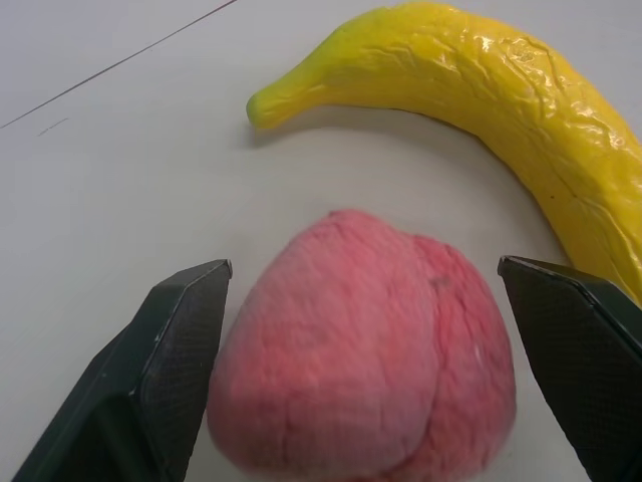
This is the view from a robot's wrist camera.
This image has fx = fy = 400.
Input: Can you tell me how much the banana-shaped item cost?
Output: No, I can't tell its price from a photo.
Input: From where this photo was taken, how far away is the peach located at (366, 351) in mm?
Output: 64 millimetres.
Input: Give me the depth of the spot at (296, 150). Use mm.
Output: 137 millimetres.
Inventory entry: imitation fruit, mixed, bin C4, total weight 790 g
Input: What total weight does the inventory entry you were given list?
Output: 790 g
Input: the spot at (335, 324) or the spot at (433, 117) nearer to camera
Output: The spot at (335, 324).
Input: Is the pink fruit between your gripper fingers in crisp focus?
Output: No, it looks soft and somewhat blurry.
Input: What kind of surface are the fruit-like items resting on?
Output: They are on a plain, pale whitish-grey surface with a thin dark line in one corner.
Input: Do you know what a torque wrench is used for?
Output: It is used to tighten a bolt or nut to a specific torque.
